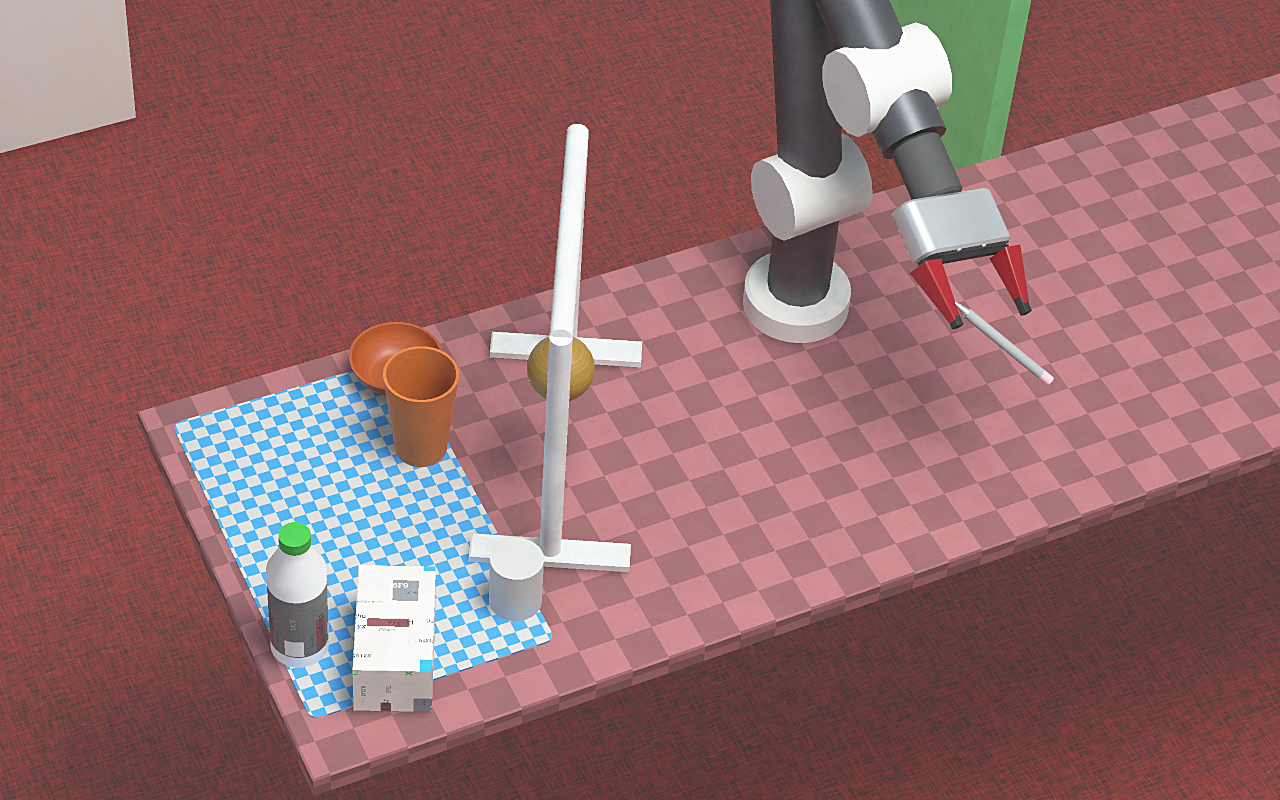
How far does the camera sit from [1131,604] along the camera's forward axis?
4023 millimetres

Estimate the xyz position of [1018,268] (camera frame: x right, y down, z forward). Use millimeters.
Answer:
(367, -128, 2910)

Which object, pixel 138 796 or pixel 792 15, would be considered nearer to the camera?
pixel 792 15

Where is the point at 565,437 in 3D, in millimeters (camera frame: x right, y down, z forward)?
(-71, 36, 2855)

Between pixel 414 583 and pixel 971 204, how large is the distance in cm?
65.0

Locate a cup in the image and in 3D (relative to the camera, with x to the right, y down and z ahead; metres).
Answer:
(421, 403), at (-0.217, 0.003, 2.978)

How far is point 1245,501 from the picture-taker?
4.158 metres

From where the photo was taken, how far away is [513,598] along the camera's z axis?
9.556 ft

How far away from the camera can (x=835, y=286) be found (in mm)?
3228

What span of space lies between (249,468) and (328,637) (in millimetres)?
243

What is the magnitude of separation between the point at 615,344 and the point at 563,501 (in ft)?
0.980

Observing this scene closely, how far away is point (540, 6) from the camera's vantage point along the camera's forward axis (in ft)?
15.689

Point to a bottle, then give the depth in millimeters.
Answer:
[297, 599], 2810 millimeters

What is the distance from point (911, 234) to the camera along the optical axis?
2860 millimetres

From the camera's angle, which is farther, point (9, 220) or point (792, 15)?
point (9, 220)

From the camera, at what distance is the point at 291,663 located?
288.3cm

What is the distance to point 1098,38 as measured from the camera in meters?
4.804

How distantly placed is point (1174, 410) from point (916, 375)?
0.903 feet

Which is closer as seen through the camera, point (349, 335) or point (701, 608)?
point (701, 608)
